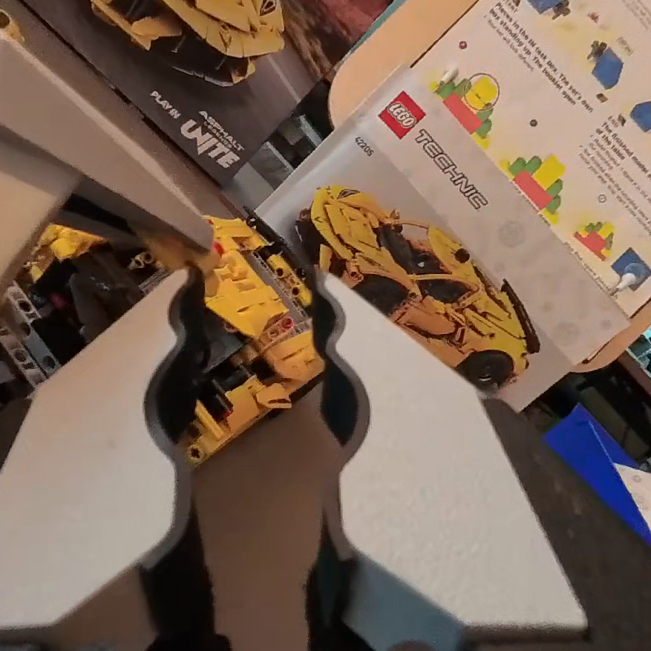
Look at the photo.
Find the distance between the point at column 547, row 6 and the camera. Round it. It's about 52 cm away.
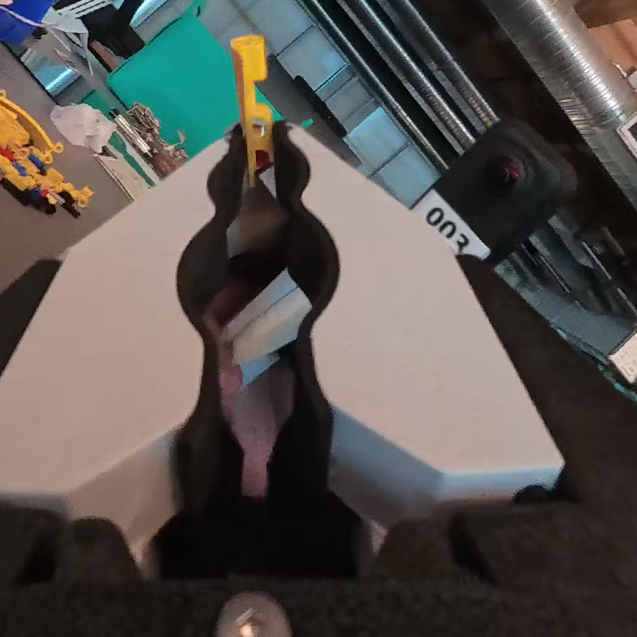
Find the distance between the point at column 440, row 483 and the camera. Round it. It's about 7 cm away.
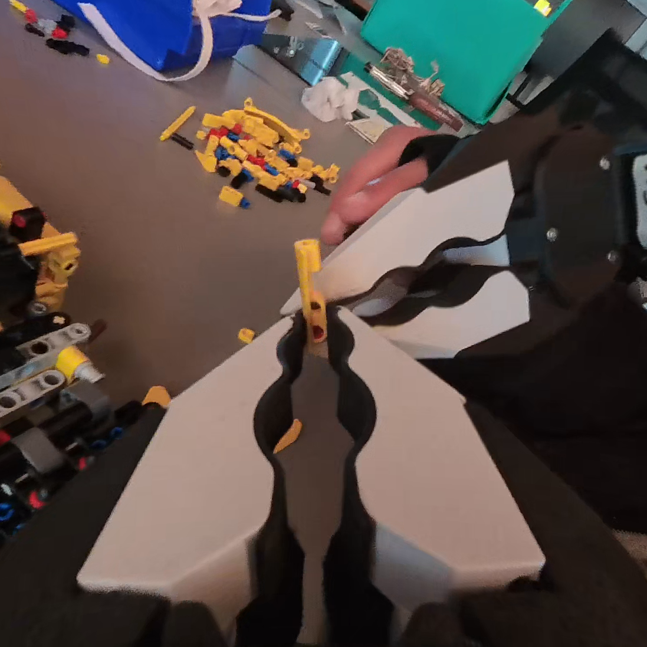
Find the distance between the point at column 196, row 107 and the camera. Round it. It's about 45 cm away.
